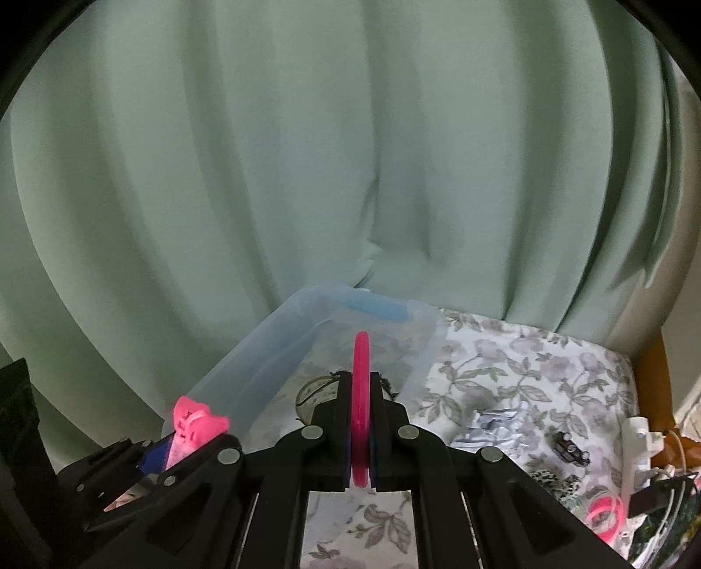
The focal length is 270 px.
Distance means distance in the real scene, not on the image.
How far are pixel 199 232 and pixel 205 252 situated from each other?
0.104ft

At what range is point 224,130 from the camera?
0.984 ft

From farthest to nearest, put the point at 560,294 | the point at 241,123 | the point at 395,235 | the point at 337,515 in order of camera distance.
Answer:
the point at 395,235 → the point at 560,294 → the point at 241,123 → the point at 337,515

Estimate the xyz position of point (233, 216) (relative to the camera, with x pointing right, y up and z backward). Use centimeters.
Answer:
(-18.6, 14.1, -36.5)

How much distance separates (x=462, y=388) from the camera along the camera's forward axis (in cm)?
38.7

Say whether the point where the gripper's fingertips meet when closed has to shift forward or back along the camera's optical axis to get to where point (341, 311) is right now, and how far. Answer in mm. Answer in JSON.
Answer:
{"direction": "forward", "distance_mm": 254}

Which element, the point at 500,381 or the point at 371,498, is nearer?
the point at 371,498

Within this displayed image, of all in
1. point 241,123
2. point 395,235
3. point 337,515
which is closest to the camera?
point 337,515

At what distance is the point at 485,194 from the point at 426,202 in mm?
91

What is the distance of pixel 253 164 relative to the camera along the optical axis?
0.37 m

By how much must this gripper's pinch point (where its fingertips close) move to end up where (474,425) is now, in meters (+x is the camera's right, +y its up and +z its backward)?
(0.144, -0.107, -0.154)

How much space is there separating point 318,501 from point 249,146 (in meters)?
0.53

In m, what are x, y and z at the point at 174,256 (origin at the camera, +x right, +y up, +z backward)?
(-0.249, 0.071, -0.304)

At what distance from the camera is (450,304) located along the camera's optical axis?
19.85 inches

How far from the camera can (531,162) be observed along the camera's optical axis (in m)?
0.28

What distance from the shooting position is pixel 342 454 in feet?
0.24

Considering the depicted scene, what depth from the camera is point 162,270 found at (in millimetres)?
301

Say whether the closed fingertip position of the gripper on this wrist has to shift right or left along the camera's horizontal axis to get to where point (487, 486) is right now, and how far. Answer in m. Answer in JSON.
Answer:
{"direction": "right", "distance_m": 0.035}

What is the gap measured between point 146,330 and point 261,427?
0.23 meters

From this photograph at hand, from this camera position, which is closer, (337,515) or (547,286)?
(337,515)

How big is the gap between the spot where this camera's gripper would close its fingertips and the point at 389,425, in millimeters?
45

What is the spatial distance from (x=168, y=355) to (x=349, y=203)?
375 mm

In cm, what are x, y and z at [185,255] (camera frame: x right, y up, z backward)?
(-23.5, 7.3, -31.4)

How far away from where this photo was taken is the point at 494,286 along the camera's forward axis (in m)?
0.44

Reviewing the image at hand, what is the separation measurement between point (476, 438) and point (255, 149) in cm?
51.9

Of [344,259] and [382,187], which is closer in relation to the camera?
[382,187]

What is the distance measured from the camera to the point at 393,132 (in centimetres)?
31.6
